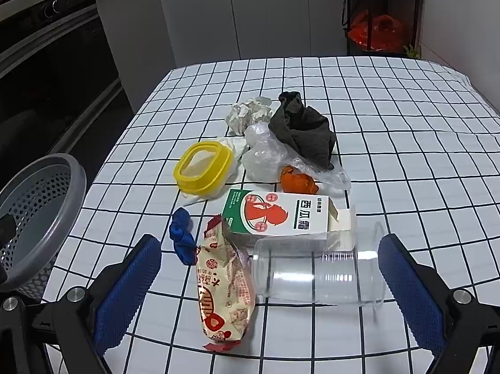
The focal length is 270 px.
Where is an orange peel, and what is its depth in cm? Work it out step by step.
Position in the image: (299, 181)
Opposite edges: (279, 178), (316, 182)
Size in pixels = √((316 - 279)² + (182 - 178)²) = 37 px
True size ≈ 3.9 cm
Distance from the camera = focal length · true size / size in pixels = 270 · 3.9 / 37 = 28.5 cm
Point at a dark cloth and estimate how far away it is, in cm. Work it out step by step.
Position in the image: (306, 133)
Opposite edges: (279, 107), (332, 155)
Size in pixels = √((332 - 279)² + (155 - 107)²) = 72 px
True size ≈ 7.8 cm
Distance from the camera = focal length · true size / size in pixels = 270 · 7.8 / 72 = 29.2 cm
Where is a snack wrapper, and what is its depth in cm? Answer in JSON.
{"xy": [225, 295], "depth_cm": 19.6}
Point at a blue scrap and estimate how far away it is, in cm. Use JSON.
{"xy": [183, 236], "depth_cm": 23.6}
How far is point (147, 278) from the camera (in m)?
0.093
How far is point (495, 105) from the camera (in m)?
0.445
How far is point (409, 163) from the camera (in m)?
0.308
